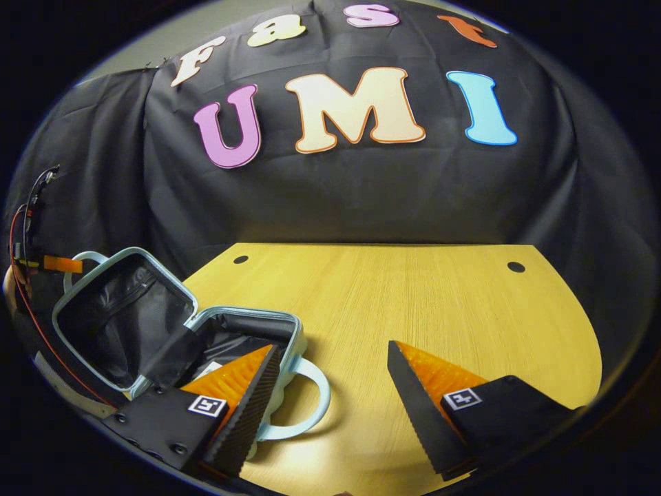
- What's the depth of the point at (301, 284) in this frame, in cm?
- 55.0 cm.
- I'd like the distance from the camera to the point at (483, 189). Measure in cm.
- 53.7 cm.
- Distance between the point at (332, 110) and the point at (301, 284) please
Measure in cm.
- 56.1 cm.
